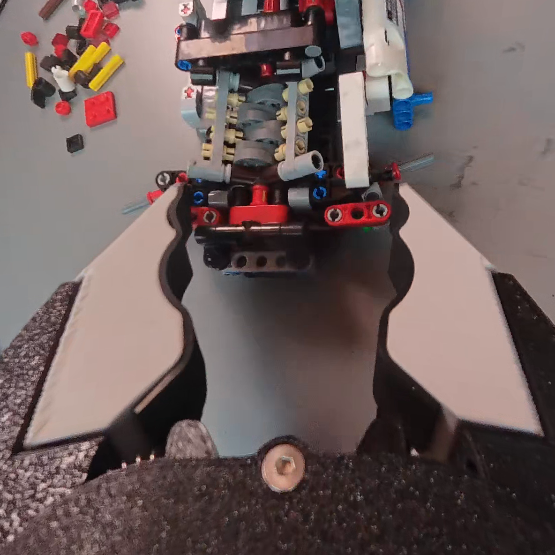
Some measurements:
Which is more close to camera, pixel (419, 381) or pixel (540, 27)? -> pixel (419, 381)
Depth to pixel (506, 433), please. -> around 6.2 cm
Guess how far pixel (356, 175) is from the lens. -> around 12.2 cm
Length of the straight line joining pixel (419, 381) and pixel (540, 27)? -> around 17.3 cm
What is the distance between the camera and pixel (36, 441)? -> around 6.6 cm
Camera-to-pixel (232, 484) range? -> around 5.5 cm
